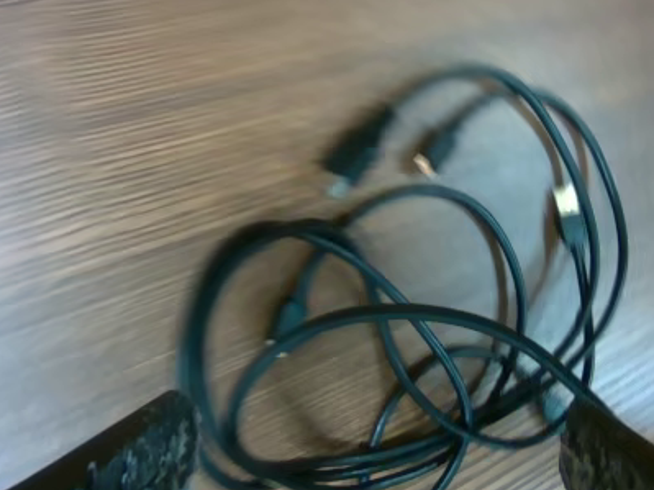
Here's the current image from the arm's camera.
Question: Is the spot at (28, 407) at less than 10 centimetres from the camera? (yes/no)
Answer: No.

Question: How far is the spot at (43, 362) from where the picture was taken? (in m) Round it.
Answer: 0.22 metres.

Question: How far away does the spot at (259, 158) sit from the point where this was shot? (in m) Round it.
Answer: 0.24 metres.

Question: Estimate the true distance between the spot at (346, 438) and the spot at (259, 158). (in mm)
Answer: 145 millimetres.

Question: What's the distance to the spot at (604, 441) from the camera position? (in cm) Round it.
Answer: 8 centimetres.

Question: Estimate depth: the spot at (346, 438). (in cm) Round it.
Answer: 27 centimetres.

